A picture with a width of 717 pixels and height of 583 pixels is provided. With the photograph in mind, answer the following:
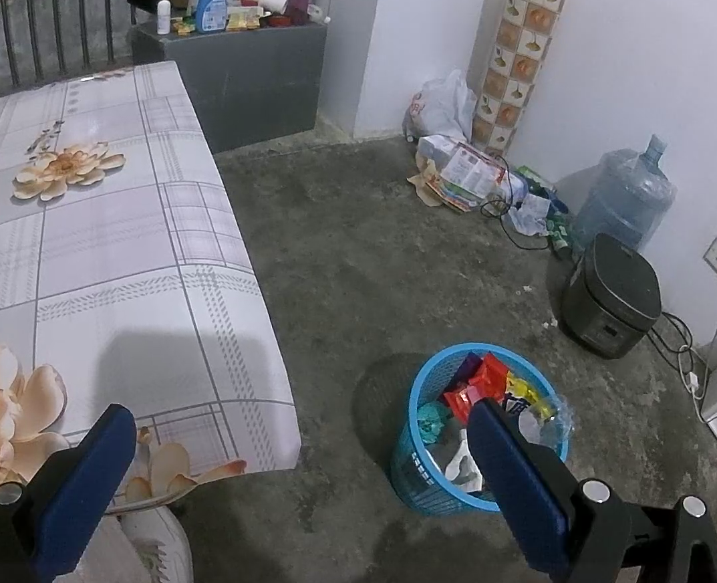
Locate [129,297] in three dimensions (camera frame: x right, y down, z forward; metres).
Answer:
(-0.136, 0.003, 0.220)

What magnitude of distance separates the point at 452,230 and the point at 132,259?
3.362ft

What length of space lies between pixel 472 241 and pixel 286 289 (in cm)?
56.4

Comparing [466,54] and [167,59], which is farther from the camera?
[466,54]

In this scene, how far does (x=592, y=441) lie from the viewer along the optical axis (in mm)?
765

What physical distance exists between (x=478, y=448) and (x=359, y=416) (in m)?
0.643

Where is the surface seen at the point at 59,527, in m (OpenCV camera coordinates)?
(-0.055, 0.046, 0.053)

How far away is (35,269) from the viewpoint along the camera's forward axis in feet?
0.710

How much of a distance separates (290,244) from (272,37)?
648 millimetres

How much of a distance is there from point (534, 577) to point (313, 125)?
149.2 cm

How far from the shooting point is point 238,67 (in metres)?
1.045

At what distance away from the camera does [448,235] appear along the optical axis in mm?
1137

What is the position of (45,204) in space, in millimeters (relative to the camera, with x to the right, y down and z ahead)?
(-252, -73, 259)

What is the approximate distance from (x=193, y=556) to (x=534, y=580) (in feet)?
1.907

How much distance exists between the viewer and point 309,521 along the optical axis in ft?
1.887

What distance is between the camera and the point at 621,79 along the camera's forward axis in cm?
103.6

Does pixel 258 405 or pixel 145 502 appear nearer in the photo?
pixel 145 502

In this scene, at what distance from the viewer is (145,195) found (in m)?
0.287

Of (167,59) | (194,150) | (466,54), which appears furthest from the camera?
(466,54)

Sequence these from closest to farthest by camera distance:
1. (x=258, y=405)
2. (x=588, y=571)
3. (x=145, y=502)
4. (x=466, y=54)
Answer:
(x=588, y=571) < (x=145, y=502) < (x=258, y=405) < (x=466, y=54)

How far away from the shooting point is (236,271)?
27.0 centimetres

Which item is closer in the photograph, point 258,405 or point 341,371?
point 258,405

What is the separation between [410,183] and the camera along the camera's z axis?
1.287 meters
